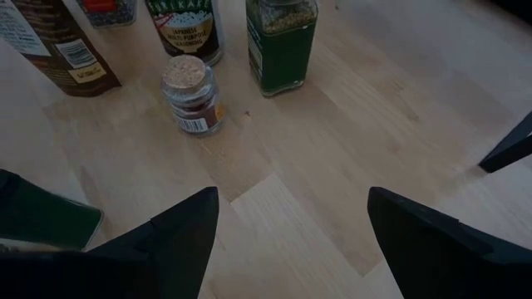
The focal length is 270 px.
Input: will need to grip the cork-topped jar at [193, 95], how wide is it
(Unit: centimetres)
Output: 3.7 cm
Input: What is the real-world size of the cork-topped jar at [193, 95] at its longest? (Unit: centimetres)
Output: 6.4 cm
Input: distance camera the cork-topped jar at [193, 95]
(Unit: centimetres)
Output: 19.1 cm
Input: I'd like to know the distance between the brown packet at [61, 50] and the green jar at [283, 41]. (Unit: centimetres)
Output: 16.9 cm
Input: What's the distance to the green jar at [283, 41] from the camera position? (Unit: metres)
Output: 0.198 m
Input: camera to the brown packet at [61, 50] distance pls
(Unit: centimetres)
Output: 20.5 cm
